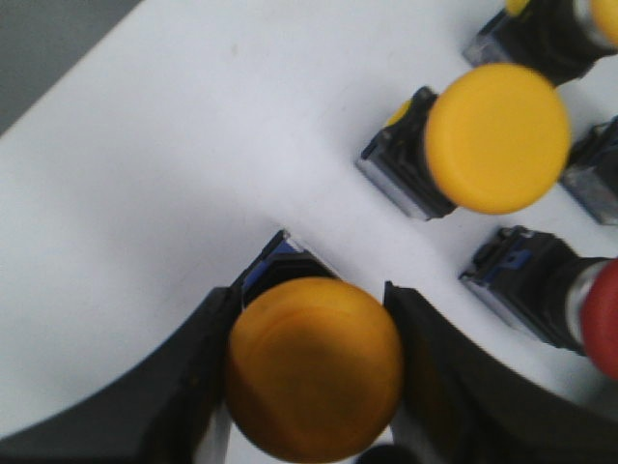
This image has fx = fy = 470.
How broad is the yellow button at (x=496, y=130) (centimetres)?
~3.8 cm
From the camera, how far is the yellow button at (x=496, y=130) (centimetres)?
~12.2 cm
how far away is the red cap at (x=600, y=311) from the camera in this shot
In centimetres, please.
~13.0 cm
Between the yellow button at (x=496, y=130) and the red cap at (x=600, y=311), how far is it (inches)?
~2.3 in
